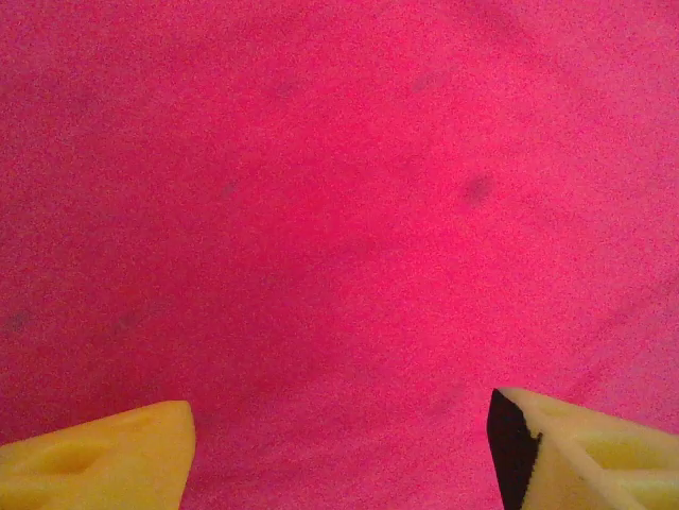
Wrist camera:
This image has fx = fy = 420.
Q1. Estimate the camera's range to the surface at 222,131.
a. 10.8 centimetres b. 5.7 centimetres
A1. a.

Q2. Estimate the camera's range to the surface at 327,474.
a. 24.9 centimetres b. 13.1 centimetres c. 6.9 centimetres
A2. b.

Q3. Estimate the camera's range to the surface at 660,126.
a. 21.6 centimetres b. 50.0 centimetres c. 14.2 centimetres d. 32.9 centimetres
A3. a.

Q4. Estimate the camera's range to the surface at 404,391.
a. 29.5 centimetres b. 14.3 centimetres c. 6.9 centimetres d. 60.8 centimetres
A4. b.

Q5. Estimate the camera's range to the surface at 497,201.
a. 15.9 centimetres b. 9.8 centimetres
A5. a.

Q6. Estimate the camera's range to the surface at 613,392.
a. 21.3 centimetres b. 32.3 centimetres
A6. a.

